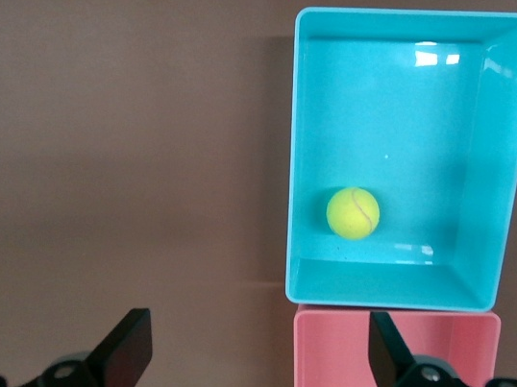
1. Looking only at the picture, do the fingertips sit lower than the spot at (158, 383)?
No.
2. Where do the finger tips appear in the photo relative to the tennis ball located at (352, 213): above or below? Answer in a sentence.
In the photo, the finger tips are below the tennis ball located at (352, 213).
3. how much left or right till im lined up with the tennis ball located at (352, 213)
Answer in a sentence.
That's 90 millimetres right.
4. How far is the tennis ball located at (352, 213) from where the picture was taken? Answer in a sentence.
I'd say 444 millimetres.
